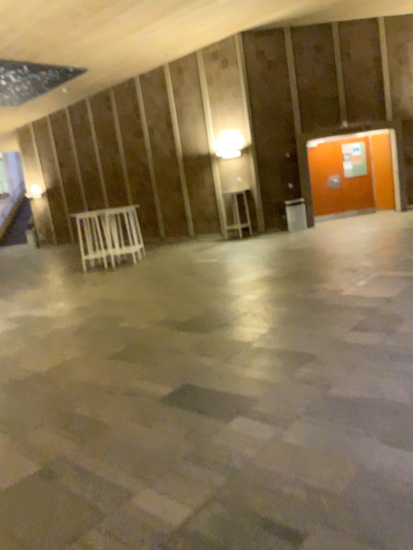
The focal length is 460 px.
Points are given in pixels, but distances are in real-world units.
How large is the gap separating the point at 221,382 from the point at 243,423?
1.88 feet

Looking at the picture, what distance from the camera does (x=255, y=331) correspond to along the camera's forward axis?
4008mm

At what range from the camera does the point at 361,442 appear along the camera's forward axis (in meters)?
2.12

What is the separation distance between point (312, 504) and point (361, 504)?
179mm

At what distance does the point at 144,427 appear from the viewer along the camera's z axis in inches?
101

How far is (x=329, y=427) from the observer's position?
2281mm

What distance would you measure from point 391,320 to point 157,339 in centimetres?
198

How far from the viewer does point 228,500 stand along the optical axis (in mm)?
1842

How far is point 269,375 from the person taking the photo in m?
3.02

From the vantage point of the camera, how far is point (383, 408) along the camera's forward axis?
241cm

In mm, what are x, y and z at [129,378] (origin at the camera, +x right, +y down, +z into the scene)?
(-550, 786, 3324)

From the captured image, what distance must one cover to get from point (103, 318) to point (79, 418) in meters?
2.18

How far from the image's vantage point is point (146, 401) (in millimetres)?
2904

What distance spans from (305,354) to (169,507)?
5.60 ft

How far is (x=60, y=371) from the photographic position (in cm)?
368

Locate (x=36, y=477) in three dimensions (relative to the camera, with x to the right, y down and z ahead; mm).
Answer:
(-818, 1008, 2238)

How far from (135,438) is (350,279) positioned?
3.27 meters

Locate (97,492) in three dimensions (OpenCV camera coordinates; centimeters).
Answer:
(-48, 99, 204)
